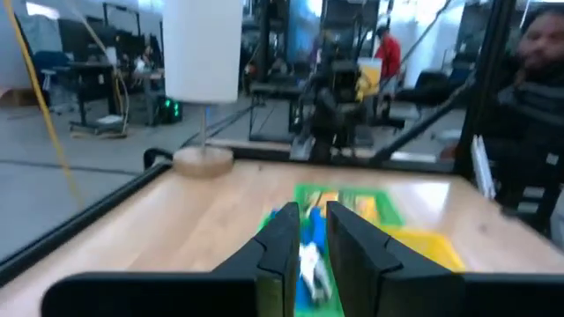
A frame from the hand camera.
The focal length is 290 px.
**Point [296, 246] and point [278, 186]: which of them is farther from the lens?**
point [278, 186]

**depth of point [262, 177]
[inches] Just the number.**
26.5

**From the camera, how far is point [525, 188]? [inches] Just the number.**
29.0

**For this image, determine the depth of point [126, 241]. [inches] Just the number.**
16.1

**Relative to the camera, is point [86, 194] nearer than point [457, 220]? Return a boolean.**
False

